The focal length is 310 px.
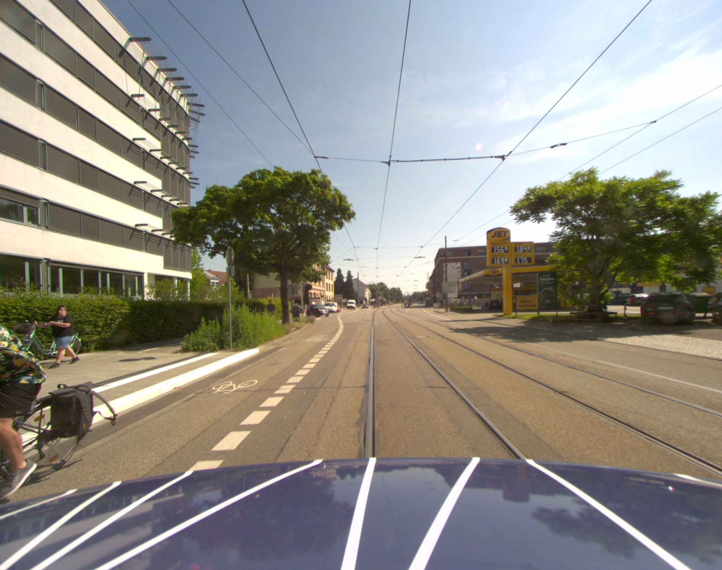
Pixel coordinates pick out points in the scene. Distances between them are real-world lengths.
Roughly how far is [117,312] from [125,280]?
1409cm

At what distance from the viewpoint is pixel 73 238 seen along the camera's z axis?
18290 mm

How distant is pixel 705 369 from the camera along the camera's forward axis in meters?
6.57

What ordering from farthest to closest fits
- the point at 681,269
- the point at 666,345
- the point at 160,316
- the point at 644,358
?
1. the point at 681,269
2. the point at 160,316
3. the point at 666,345
4. the point at 644,358

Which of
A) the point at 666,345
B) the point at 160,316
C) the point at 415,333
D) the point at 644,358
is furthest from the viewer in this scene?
the point at 415,333

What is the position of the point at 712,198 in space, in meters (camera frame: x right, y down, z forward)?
(16.91, -4.12, 14.27)

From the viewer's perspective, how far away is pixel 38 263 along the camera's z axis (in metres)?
16.4

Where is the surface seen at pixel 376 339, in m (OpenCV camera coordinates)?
(0.72, 2.37, 13.15)

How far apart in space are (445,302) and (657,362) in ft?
221

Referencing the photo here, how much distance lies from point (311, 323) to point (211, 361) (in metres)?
15.8

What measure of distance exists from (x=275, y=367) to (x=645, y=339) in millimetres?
13498

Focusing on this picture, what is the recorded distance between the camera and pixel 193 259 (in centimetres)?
3385

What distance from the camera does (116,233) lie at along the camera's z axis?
2132 cm

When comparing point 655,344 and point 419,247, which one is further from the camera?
point 419,247

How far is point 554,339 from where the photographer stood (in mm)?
12228

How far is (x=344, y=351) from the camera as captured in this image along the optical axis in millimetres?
10339

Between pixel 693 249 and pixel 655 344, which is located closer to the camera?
pixel 655 344

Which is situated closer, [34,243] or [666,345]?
[666,345]

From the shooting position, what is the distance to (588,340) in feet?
38.4

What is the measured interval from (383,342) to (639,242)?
13630 mm

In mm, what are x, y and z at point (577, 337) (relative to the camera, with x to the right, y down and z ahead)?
(9566, 2289, 12937)

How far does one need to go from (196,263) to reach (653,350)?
33047mm

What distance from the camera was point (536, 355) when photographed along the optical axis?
28.6 ft
